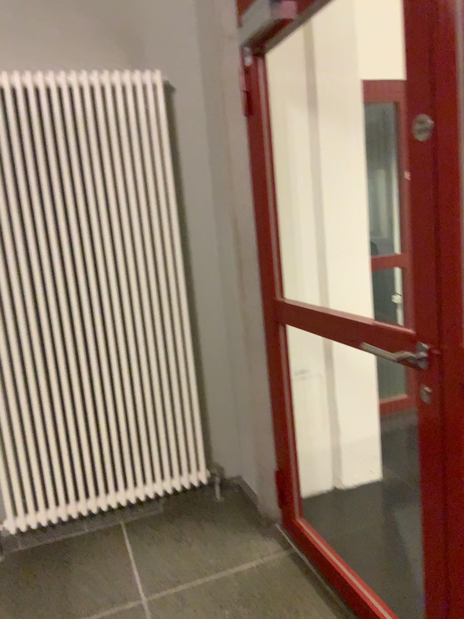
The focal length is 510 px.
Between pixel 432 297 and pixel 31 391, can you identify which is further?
pixel 31 391

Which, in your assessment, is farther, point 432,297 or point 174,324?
point 174,324

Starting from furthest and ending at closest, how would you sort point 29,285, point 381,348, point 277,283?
point 29,285 → point 277,283 → point 381,348

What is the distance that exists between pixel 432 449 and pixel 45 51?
7.19ft

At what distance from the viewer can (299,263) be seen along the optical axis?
8.14 ft

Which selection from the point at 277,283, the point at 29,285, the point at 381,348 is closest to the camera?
the point at 381,348

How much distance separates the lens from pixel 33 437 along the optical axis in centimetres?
234

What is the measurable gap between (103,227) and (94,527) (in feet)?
4.78

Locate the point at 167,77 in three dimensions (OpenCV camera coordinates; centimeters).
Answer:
(-30, -107, 243)

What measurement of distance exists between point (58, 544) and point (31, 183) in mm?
1668

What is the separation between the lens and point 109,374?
242 centimetres

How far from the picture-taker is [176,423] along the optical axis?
2.53m

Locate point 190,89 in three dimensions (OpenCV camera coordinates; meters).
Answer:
(-0.19, -1.02, 2.46)

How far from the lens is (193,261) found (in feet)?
8.52

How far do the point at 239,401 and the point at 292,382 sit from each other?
0.31 meters

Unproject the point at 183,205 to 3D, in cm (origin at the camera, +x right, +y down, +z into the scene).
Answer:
(-23, -48, 253)

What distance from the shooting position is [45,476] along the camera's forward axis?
7.83 feet

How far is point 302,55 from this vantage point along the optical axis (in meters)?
2.31

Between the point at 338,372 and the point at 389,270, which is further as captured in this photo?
the point at 389,270

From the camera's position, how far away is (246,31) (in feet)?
6.44

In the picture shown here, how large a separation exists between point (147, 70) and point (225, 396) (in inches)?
64.8

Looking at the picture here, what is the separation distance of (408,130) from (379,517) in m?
1.88

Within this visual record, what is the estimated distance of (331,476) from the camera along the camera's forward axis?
105 inches
